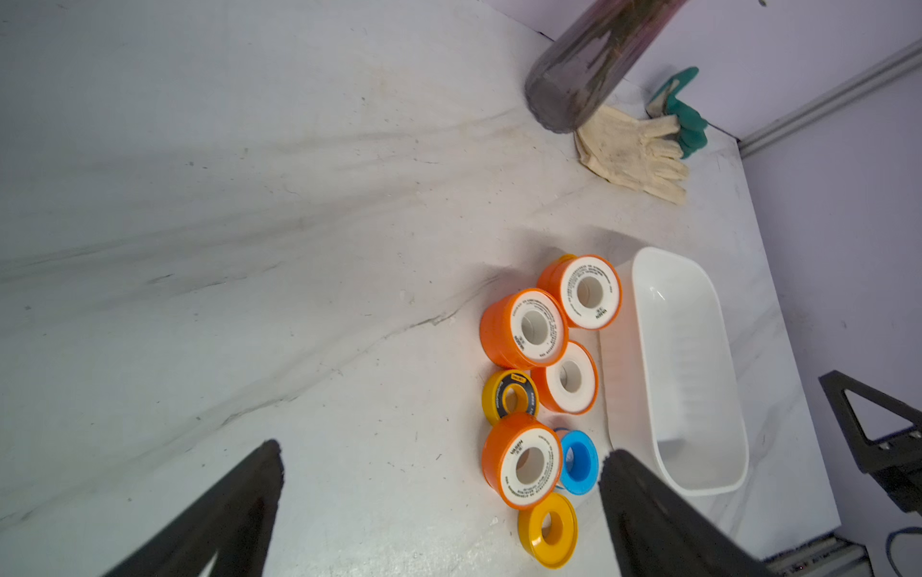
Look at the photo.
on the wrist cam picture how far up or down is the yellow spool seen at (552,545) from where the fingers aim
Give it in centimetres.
down: 24.3 centimeters
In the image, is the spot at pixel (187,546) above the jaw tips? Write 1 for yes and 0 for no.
0
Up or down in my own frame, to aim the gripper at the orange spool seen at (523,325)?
down
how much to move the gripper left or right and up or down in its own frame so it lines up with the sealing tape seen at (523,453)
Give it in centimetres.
right: 6.6 centimeters, down: 18.3 centimeters
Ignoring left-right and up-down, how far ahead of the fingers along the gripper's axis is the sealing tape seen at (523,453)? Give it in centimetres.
approx. 14.2 centimeters
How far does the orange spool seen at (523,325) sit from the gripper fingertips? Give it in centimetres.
approx. 24.4 centimeters
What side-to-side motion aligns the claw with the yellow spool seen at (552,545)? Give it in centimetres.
right: 9.0 centimeters
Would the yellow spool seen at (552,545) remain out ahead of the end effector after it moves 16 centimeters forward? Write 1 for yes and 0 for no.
0
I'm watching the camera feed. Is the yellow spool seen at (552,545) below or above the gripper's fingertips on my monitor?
below
